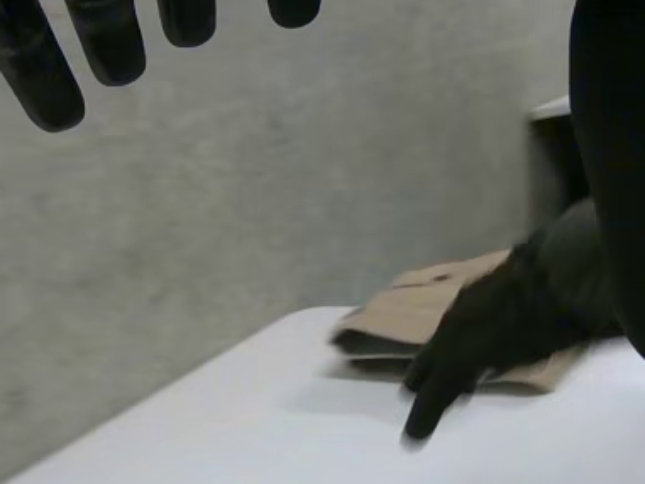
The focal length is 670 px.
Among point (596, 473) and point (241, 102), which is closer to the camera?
point (596, 473)

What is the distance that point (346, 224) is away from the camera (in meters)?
1.109

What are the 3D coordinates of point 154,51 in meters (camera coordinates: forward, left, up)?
(0.832, 0.208, 0.236)

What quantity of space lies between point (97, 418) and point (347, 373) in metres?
0.291

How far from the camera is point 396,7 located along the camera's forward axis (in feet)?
4.084

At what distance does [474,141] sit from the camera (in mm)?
1472

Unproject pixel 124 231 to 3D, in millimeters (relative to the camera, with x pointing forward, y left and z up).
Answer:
(784, 234, 12)

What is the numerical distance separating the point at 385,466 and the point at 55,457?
0.377 meters

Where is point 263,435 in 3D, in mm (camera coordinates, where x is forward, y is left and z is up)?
(607, 55, -180)

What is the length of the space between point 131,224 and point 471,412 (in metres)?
0.456

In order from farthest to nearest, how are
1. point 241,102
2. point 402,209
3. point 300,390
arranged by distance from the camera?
point 402,209 → point 241,102 → point 300,390

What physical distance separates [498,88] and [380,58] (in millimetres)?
481

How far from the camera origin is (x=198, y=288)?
86.5cm

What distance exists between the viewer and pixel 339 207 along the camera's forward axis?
3.605ft

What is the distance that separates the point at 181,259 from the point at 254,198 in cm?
15.8

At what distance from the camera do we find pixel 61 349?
0.714 m

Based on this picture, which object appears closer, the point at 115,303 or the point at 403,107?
the point at 115,303

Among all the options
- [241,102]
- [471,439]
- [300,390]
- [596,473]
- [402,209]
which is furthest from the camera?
[402,209]

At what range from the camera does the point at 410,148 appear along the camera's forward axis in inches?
49.90

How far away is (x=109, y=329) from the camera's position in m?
0.760

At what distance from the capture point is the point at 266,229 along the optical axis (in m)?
0.968

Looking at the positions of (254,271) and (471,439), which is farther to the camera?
(254,271)

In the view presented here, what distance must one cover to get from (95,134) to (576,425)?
58.6 centimetres
